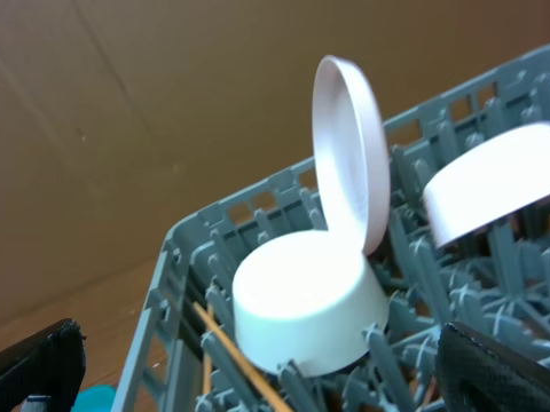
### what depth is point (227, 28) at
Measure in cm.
About 52.9 cm

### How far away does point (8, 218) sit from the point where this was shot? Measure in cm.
About 62.1 cm

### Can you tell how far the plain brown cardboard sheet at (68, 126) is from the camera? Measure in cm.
About 56.8 cm

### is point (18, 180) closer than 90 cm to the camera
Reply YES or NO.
YES

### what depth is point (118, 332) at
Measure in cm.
About 50.0 cm

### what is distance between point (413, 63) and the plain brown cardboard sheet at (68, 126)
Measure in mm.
About 540 mm

